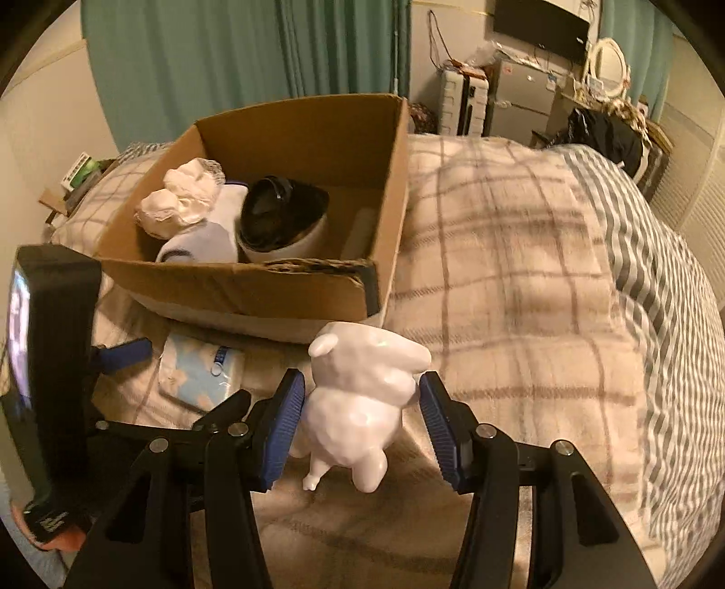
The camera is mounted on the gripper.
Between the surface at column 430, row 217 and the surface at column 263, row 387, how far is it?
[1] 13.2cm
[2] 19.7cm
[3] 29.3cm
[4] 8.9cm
2
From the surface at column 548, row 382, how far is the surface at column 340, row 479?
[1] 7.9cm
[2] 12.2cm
2
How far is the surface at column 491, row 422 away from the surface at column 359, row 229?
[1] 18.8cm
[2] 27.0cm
1
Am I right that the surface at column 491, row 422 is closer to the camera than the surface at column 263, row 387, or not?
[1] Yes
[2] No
1
